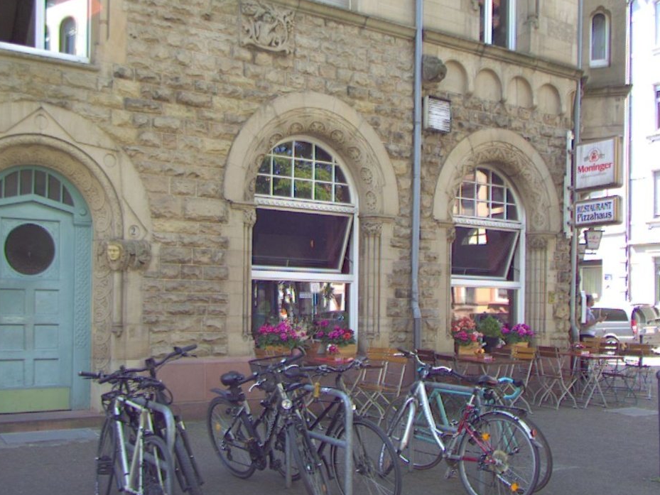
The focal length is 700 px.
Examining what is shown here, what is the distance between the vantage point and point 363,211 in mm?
10080

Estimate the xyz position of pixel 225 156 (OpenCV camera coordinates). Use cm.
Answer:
(-132, -109, 876)

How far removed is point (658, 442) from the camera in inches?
316

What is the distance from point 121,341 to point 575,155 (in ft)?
26.4

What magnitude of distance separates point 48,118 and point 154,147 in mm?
1246

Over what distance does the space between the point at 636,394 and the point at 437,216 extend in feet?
14.2

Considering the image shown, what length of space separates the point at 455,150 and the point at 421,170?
30.8 inches

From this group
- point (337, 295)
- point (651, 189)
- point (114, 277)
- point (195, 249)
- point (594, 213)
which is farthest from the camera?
point (651, 189)

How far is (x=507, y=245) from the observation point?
1238 centimetres

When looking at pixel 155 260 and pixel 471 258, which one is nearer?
pixel 155 260

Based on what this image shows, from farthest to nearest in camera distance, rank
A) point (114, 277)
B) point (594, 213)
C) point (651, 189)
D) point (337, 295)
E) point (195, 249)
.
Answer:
1. point (651, 189)
2. point (594, 213)
3. point (337, 295)
4. point (195, 249)
5. point (114, 277)

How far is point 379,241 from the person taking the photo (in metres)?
10.2

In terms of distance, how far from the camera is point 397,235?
10.3 meters

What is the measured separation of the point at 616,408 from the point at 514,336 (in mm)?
1954

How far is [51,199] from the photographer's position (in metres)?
7.93

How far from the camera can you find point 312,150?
381 inches

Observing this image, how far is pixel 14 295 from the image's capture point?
7.70 metres

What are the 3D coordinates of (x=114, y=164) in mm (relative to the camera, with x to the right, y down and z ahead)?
(-2519, -932, 8001)

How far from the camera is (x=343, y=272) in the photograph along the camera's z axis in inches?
400

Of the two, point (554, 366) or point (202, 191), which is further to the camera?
point (554, 366)

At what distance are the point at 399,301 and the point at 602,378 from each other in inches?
223

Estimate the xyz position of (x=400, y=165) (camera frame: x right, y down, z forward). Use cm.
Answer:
(99, -114, 1041)

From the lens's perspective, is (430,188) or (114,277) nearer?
(114,277)
